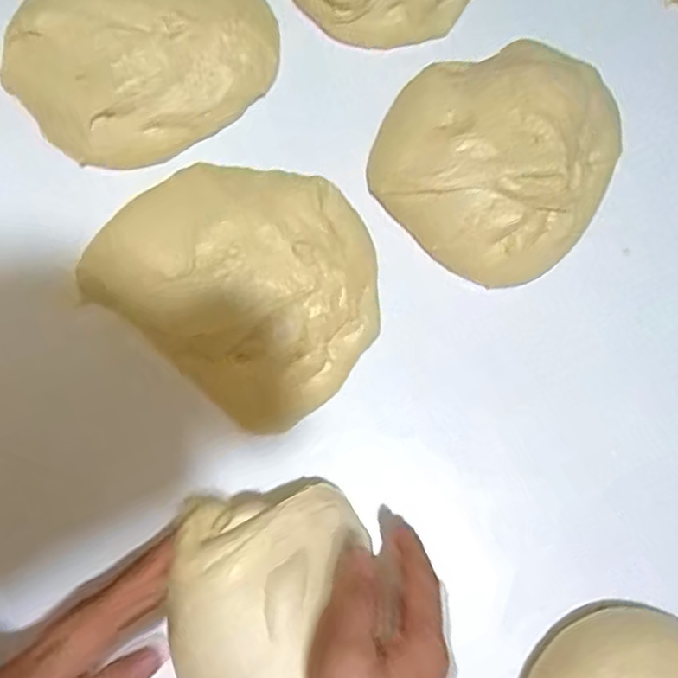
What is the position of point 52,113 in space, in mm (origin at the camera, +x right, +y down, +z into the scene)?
(-242, -190, 552)

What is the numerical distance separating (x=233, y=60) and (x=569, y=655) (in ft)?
1.777

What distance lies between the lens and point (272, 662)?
0.422 meters

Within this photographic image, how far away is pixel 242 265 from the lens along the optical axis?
0.500 m

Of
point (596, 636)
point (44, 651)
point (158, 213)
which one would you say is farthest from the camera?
point (158, 213)

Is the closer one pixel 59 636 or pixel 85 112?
pixel 59 636

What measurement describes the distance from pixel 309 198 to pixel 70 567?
35.0 centimetres

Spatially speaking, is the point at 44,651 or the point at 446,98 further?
the point at 446,98

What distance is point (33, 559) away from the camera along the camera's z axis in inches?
20.50

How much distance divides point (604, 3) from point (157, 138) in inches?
18.47

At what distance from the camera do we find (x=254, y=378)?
0.517 m

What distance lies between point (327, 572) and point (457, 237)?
279mm

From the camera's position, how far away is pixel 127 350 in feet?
1.868

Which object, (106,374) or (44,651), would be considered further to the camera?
(106,374)

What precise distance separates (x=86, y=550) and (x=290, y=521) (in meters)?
0.184

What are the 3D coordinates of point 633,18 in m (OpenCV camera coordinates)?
(0.291, -0.317, 0.649)

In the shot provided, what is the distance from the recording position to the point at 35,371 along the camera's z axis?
55.8cm

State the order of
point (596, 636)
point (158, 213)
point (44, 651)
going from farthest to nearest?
point (158, 213) > point (596, 636) > point (44, 651)

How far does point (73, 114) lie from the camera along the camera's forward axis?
550 millimetres

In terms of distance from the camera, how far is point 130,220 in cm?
53.7

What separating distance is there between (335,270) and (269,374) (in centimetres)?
9.7

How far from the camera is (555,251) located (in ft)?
1.801

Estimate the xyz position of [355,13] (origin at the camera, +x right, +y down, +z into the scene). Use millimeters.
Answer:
(15, -291, 585)
